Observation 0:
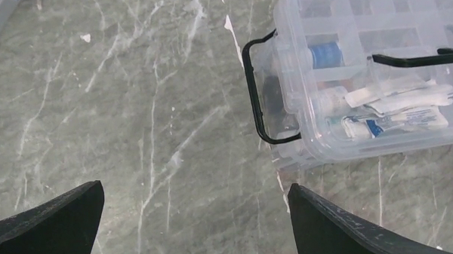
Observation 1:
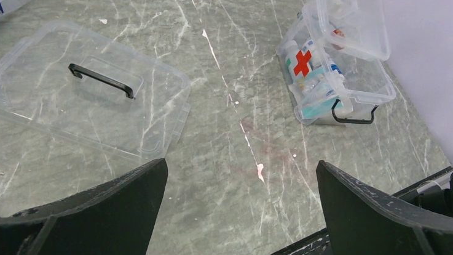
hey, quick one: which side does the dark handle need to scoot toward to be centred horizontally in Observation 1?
Right

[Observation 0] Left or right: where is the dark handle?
Right

